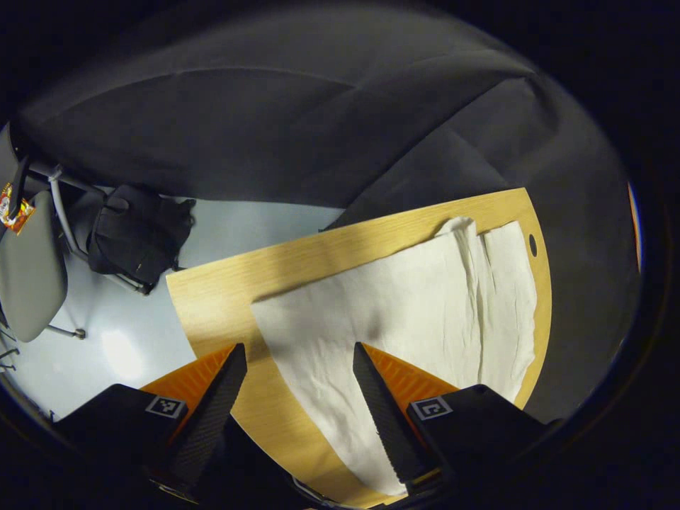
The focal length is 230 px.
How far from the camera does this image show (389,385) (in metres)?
0.095

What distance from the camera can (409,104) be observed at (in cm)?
40.1

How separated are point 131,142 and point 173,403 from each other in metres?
0.640

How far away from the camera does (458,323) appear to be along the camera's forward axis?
238 mm

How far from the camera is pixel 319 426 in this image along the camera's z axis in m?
0.159

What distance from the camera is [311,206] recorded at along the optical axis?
1010mm

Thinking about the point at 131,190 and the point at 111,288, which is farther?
the point at 111,288

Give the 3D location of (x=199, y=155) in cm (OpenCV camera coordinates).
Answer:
(-38.4, -33.0, 49.5)

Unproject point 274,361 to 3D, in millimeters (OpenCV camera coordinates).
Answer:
(-49, 97, 157)

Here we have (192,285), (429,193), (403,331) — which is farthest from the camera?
(429,193)

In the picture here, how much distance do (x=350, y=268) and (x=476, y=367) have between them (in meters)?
0.271

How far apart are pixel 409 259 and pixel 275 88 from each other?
17.23 inches

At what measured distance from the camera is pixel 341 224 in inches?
35.67

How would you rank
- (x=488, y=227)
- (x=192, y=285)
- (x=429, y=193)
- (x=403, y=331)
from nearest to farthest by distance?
(x=192, y=285), (x=403, y=331), (x=488, y=227), (x=429, y=193)

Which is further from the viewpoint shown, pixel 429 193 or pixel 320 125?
pixel 429 193

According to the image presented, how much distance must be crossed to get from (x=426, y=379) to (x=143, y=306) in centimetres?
107.5

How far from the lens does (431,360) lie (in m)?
0.216

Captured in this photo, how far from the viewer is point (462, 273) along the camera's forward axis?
0.245 m

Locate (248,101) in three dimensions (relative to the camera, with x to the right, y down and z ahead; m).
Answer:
(-0.171, -0.373, 0.346)

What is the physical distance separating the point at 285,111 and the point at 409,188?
44.9 cm

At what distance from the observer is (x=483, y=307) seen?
0.860 feet

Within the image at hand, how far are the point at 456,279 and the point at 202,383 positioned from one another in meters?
0.264

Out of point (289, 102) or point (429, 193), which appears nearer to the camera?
point (289, 102)
